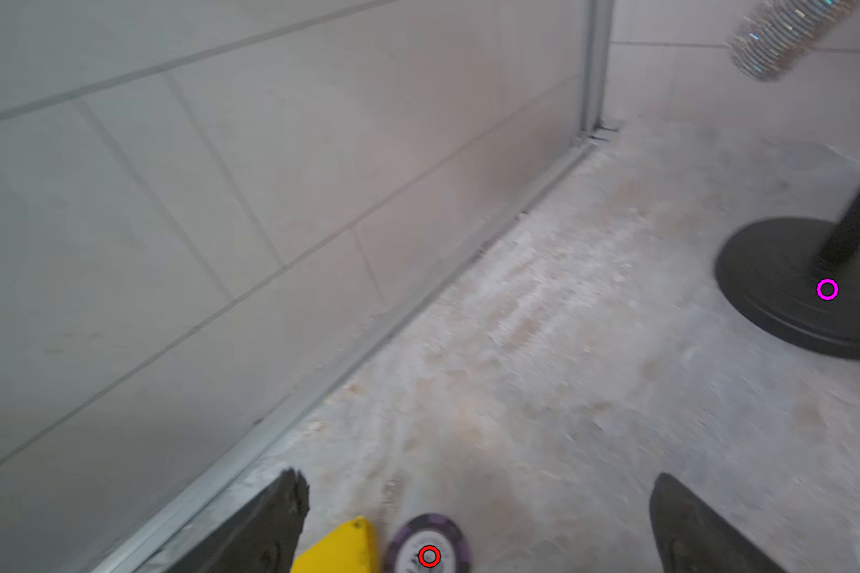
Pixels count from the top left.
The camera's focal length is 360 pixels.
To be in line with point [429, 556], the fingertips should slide 2 centimetres to the left.
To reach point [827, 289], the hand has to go right.
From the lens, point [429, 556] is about 16 centimetres away.
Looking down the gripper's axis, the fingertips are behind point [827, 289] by 14 centimetres.
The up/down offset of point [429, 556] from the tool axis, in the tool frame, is 9 centimetres down.
